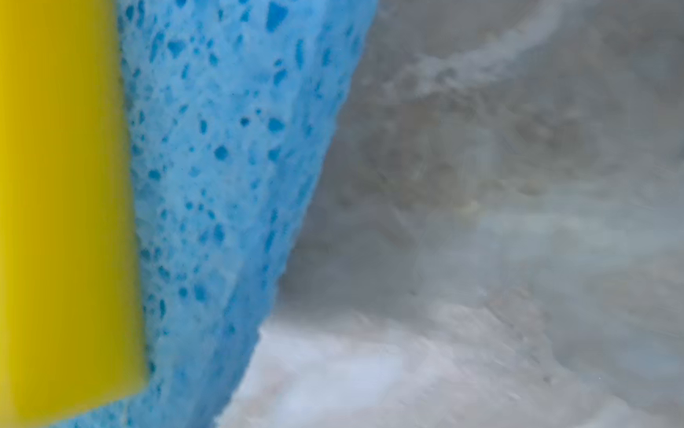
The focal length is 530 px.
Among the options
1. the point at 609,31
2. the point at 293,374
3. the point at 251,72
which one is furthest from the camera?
the point at 293,374

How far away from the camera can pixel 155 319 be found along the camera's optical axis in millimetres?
83

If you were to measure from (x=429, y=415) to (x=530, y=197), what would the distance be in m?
0.054

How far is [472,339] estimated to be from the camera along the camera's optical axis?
140 millimetres

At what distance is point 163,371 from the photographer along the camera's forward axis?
83 mm

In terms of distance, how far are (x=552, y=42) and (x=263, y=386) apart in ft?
0.324

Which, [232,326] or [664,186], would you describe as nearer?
[232,326]

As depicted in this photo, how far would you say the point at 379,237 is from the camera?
0.437 ft

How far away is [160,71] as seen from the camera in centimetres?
8.2

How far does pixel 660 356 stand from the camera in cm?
14.2

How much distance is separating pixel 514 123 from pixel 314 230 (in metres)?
0.046

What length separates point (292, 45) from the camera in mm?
74

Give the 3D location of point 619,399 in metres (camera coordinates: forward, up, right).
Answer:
(0.144, -0.037, 0.056)

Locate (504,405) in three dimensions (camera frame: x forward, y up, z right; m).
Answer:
(0.145, -0.041, 0.034)

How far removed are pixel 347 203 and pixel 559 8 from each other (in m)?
0.054

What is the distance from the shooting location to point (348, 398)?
0.145m

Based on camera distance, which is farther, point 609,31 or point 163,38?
point 609,31

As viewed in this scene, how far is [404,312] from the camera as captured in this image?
138 mm

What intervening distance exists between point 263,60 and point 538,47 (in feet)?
0.223

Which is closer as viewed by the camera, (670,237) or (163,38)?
(163,38)

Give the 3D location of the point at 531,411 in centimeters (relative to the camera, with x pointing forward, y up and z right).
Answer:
(14.5, -4.2, 3.9)

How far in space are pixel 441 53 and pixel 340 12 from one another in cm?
5.1

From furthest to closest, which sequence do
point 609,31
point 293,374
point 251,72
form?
1. point 293,374
2. point 609,31
3. point 251,72
